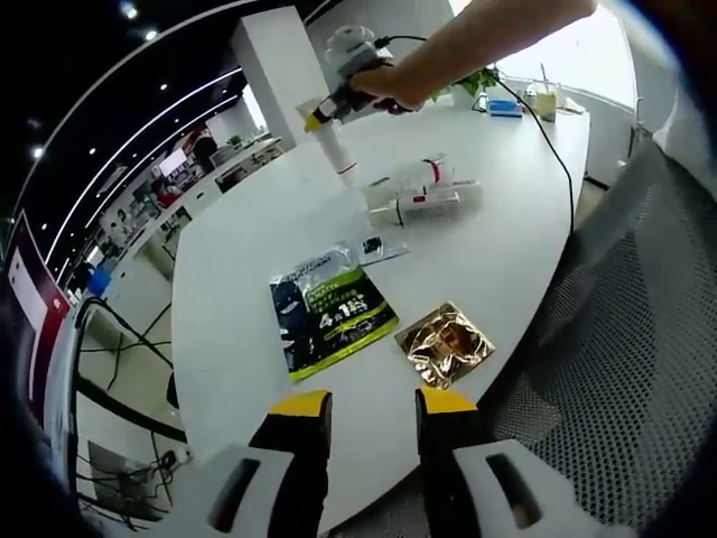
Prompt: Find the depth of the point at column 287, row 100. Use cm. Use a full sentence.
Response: The distance between the lens and the point at column 287, row 100 is 195.6 cm.

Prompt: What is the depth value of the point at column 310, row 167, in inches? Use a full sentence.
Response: The point at column 310, row 167 lies at roughly 25.0 in from the camera.

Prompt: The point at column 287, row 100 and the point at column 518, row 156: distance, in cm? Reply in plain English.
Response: Straight-line distance, the point at column 287, row 100 to the point at column 518, row 156: 270.2 cm.

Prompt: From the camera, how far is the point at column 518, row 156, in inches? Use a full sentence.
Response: The distance between the lens and the point at column 518, row 156 is 14.8 in.

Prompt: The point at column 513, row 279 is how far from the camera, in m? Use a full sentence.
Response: In this image, the depth of the point at column 513, row 279 is roughly 0.204 m.

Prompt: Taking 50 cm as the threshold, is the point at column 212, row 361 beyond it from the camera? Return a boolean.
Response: false

